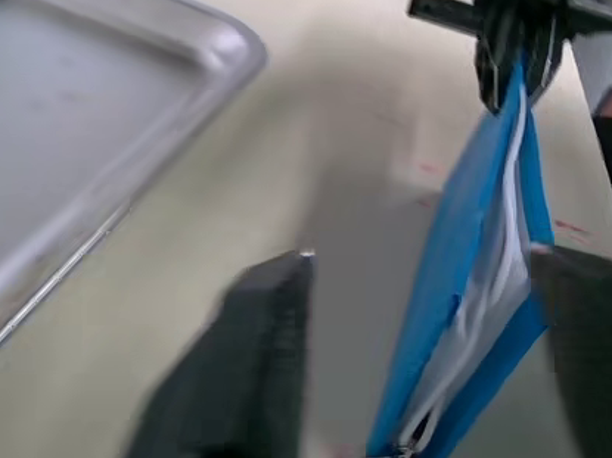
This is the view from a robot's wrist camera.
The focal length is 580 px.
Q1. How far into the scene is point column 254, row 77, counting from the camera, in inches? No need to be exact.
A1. 13 inches

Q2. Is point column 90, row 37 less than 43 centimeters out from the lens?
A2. yes

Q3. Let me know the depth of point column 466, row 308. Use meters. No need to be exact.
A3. 0.15 meters

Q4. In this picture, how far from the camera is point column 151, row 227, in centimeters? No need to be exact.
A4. 23 centimeters

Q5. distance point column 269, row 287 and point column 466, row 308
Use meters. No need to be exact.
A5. 0.08 meters

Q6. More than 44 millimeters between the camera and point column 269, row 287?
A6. yes

